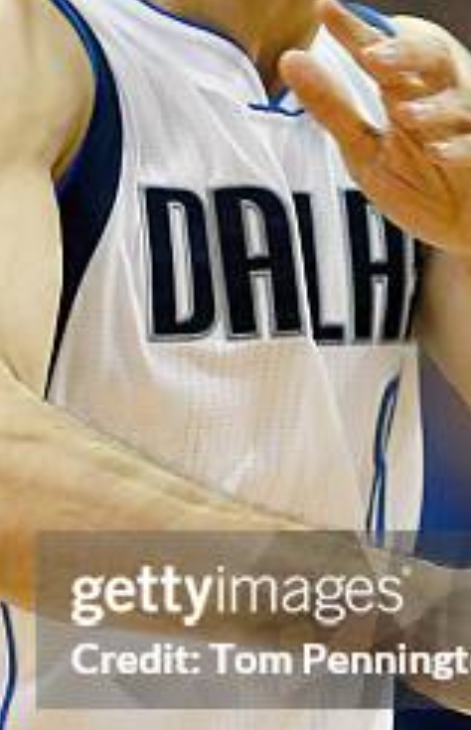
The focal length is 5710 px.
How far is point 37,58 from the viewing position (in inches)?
254

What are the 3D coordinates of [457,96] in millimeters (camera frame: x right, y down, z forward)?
(251, -303, 6453)

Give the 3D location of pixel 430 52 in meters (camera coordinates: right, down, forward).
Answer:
(0.22, -0.35, 6.39)

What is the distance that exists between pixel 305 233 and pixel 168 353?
0.39 metres

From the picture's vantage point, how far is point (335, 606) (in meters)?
5.33

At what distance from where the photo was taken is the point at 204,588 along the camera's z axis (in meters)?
5.37

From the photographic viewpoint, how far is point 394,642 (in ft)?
17.7

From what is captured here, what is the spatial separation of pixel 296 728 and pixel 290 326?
482 mm

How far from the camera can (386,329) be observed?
716 cm

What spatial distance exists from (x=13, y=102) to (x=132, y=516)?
1.00 metres

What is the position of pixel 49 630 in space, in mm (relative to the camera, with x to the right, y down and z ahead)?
(-212, 302, 6502)

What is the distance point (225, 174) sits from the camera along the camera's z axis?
685cm

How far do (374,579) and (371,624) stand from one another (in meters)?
0.05

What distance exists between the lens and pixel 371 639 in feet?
17.5

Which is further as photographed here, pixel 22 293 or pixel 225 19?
pixel 225 19

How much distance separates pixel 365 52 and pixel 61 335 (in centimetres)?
51

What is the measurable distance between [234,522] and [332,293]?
1.66m

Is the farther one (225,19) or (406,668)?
(225,19)

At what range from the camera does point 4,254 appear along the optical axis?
19.7 feet

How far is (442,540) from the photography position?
9.04 m
